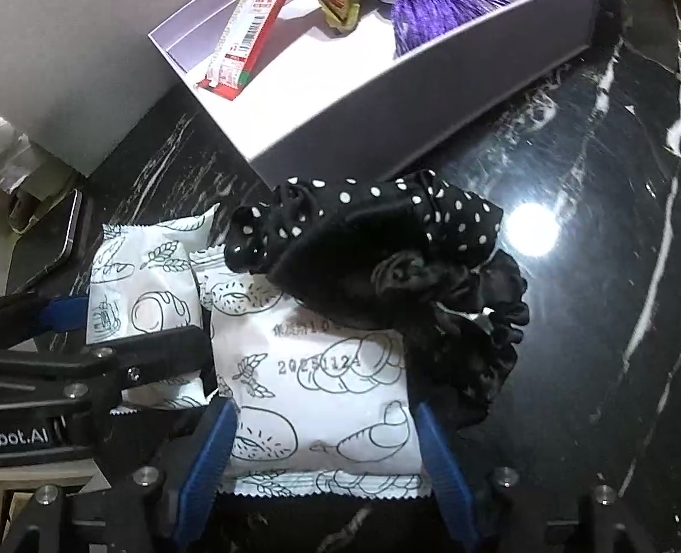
Query: From the viewpoint of this shot, is the red sachet under 8 cm away? (yes/no)
Result: No
Query: Estimate the distance that separates the point at (263, 540) and the open white box at pixel (385, 98). [cm] Reply in plain English.
Result: Somewhere around 18.0 cm.
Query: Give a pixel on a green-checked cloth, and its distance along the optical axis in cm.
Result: This photo doesn't show any green-checked cloth.
